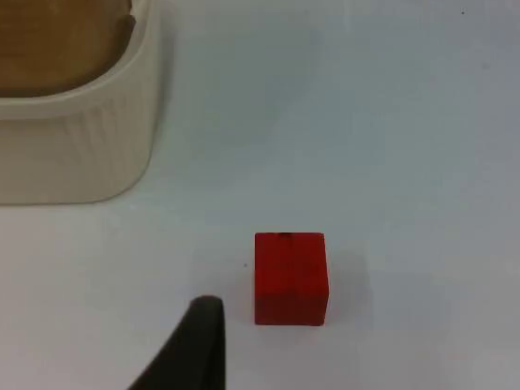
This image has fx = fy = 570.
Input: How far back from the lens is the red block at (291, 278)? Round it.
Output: About 38cm.
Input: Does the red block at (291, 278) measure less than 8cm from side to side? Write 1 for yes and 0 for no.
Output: 1
